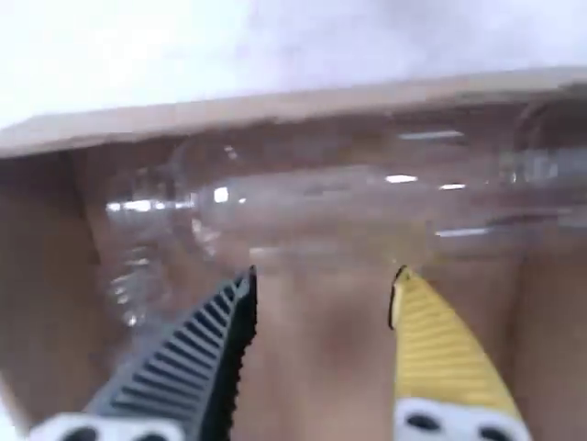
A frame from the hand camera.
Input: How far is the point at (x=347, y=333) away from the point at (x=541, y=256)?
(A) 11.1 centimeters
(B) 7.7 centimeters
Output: (B) 7.7 centimeters
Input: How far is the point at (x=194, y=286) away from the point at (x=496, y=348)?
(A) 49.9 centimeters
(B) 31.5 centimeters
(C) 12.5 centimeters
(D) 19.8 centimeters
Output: (C) 12.5 centimeters
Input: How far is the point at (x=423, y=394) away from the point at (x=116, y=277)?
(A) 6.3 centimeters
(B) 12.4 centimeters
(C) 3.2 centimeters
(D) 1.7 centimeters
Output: (B) 12.4 centimeters
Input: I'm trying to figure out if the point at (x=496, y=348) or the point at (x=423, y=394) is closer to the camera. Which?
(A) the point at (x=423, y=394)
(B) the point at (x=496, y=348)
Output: (A) the point at (x=423, y=394)
